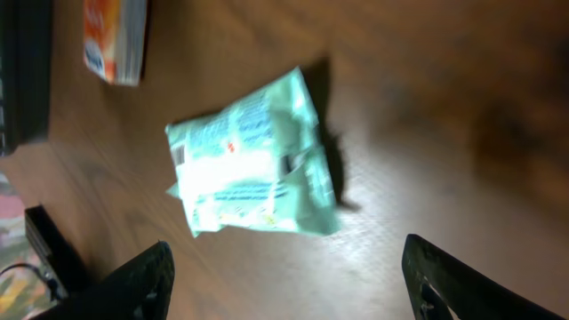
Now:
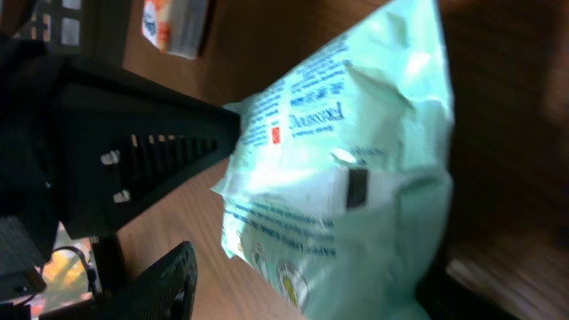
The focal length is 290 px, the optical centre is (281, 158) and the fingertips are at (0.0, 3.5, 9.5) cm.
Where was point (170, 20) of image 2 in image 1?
[115, 58]
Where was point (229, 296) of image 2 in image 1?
[195, 260]
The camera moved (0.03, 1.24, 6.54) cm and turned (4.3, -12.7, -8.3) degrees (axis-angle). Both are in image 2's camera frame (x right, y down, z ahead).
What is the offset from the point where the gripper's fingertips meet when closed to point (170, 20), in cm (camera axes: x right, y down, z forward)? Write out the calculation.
In image 1: (115, 58)
Lens distortion: small
With the camera's turn undone = (115, 58) rotated by (-4.3, 12.7, 8.3) degrees = (207, 73)
Parallax in y = 73 - 20 = 53 px
Pixels from centre = 73 - 158 = -85 px
Depth = (focal length × move down - pixels from centre × move ahead) / parallax = (290 × 1.24 - (-85) × 6.54) / 53 = (359.6 - (-555.9)) / 53 = 915.5 / 53 = 17.3 cm
Right of the camera = (x - centre x) × depth / focal length = (170 - 281) × 17.3 / 290 = -6.6 cm
Down from the camera = (y - centre y) × depth / focal length = (20 - 158) × 17.3 / 290 = -8.2 cm
From the fingertips = (right, down, depth) - fingertips = (-6.6, -8.2, 17.3) - (0.0, 3.5, 9.5) = (-6.6, -11.7, 7.8) cm
Between the fingers? no
